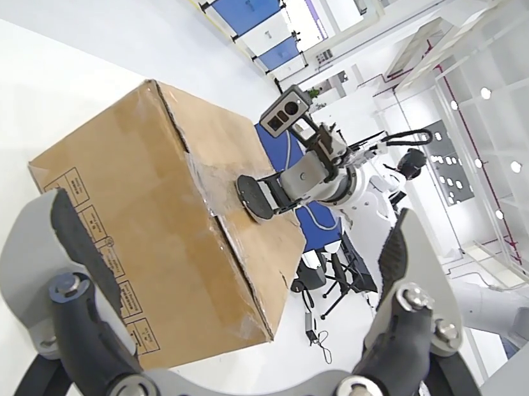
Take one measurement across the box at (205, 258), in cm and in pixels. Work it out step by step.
Physical size ≈ 23.3 cm
Edge pixels: (115, 104), (255, 344)
Size in the image = √((255 − 115)² + (344 − 104)²) = 278 px
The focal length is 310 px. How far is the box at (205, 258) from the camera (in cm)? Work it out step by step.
Distance from the camera = focal length × physical size / size in the image = 310 × 23.3 / 278 = 26.0 cm
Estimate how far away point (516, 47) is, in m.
4.51
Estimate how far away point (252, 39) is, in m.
5.38
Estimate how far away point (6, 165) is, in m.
0.28
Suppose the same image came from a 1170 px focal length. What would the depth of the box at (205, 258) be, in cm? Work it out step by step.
Distance from the camera = focal length × physical size / size in the image = 1170 × 23.3 / 278 = 98.1 cm
